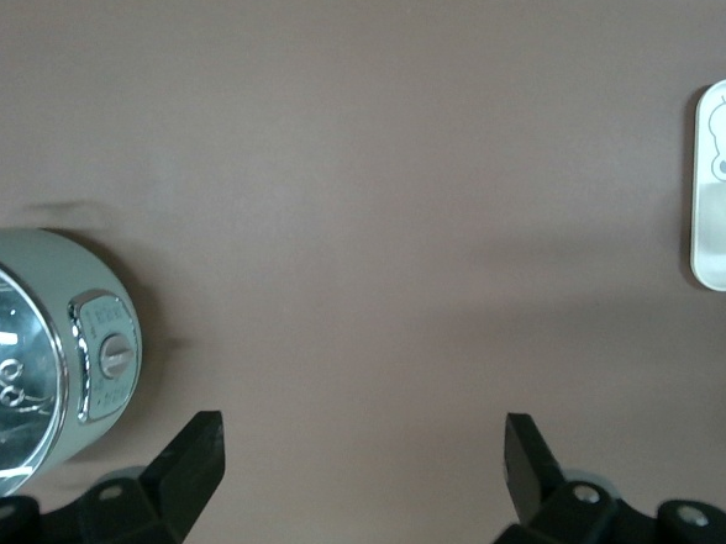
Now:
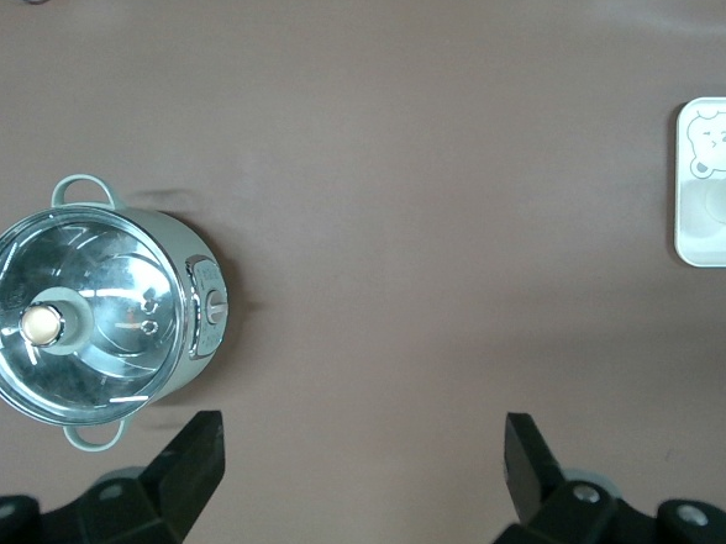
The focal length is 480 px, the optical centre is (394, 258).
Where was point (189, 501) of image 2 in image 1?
on the gripper
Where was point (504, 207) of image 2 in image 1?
[481, 219]
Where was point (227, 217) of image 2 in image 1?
[141, 235]
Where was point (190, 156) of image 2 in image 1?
[91, 159]
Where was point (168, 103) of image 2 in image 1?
[60, 92]
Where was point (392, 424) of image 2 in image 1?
[348, 481]
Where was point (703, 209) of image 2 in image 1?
out of view
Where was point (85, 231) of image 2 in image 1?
out of view
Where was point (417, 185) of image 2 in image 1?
[374, 193]
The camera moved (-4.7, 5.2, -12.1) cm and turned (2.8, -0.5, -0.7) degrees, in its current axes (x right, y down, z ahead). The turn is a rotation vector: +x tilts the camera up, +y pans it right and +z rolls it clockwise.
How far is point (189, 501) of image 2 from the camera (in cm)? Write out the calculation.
Same point in image 1: it moves with the camera, so can't triangulate
Estimated depth ≈ 12.7 cm
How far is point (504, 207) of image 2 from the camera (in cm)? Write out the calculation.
Same point in image 1: (481, 219)
Lens distortion: small
With the camera's turn undone = (481, 219) rotated by (-2.8, 0.5, 0.7) degrees = (485, 244)
Shift in y = 244 − 207 = 37 px
Pixels from centre = 244 − 258 = -14 px
Depth = (focal length × move down − pixels from centre × move ahead) / shift = (480 × 5.2 − (-14) × (-12.1)) / 37 = (2496 − 169.4) / 37 = 2326.6 / 37 = 62.9 cm
